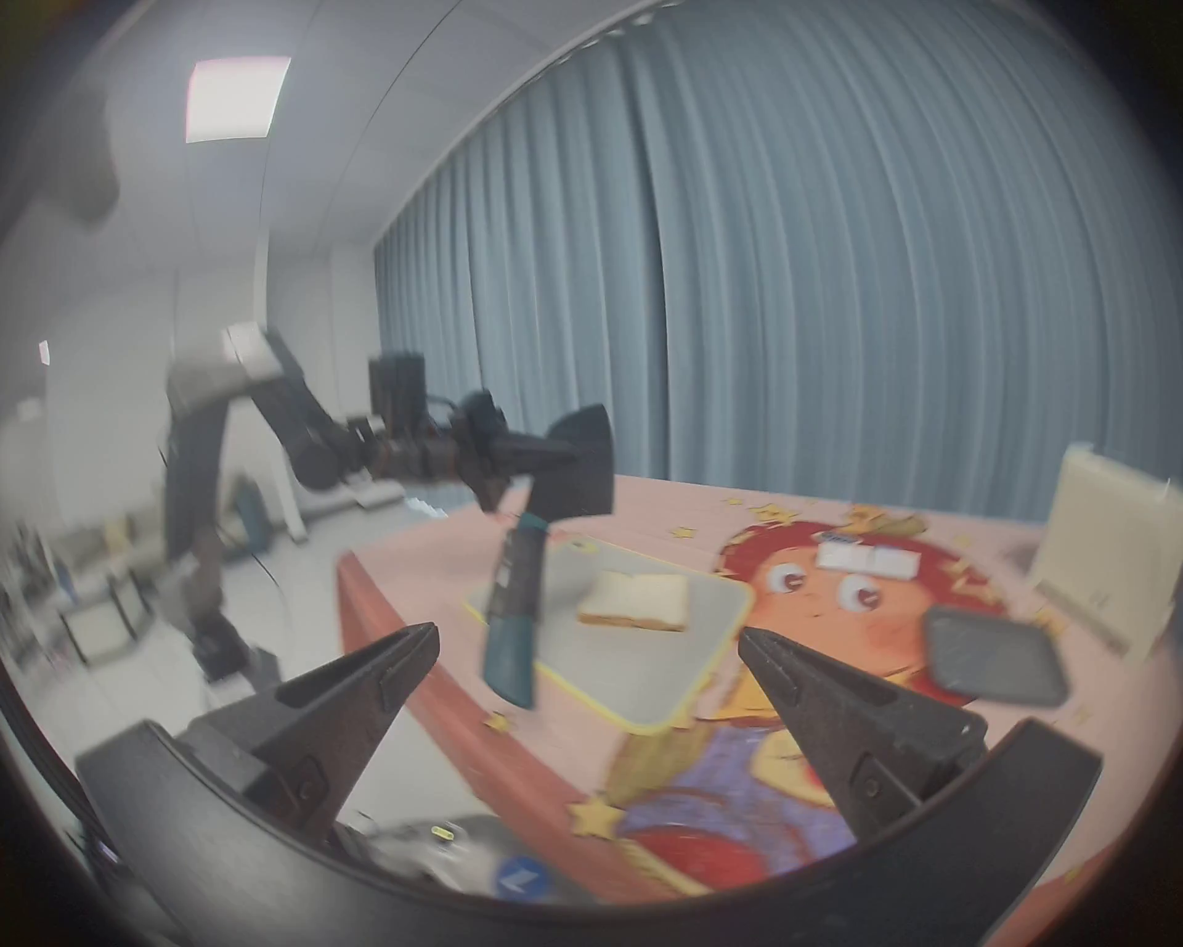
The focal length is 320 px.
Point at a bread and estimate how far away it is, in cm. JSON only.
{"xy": [621, 600], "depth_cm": 29.2}
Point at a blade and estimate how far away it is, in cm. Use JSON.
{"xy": [581, 488], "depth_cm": 26.7}
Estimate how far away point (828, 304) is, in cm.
76.9
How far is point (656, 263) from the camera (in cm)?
105.4
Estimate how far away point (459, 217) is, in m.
1.58
